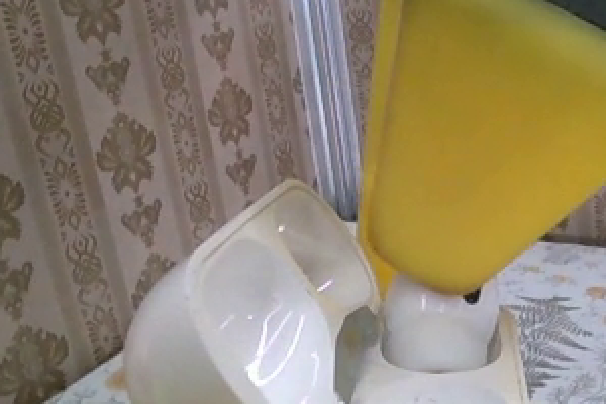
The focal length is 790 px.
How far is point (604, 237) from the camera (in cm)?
84.3
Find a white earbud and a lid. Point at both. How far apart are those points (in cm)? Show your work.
White earbud: pixel (437, 332), depth ≈ 9.3 cm
Lid: pixel (231, 346), depth ≈ 6.5 cm
Offset in the image plane ≈ 1.8 cm
Depth offset = 9.3 - 6.5 = 2.8 cm
Straight-line distance = sqrt(offset in the image plane^2 + depth offset^2) = sqrt(1.8^2 + 2.8^2) = 3.3 cm
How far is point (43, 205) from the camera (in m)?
0.632
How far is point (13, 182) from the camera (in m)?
0.608
